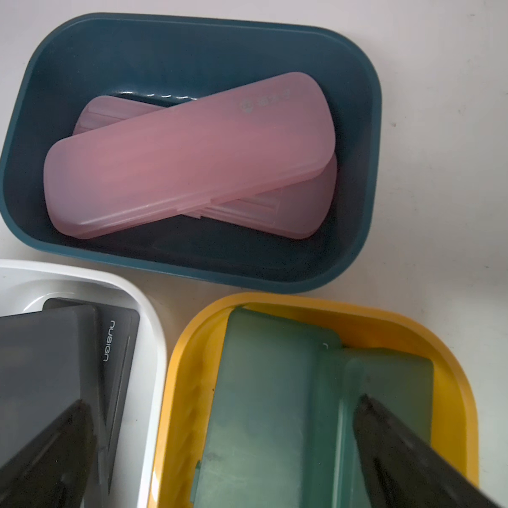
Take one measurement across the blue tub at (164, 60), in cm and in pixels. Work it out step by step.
Actual span ≈ 24.4 cm
Edge pixels: (11, 119), (376, 171)
Span in the image = √((376 − 11)² + (171 − 119)²) = 369 px
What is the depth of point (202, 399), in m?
0.19
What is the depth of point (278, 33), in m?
0.20
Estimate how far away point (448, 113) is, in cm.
23.6
